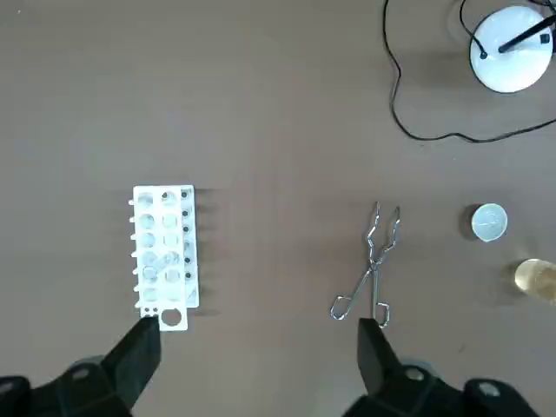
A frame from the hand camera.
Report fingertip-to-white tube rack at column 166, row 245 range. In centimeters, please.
38.3cm
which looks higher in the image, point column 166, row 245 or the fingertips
point column 166, row 245
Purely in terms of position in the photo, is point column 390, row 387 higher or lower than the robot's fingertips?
lower
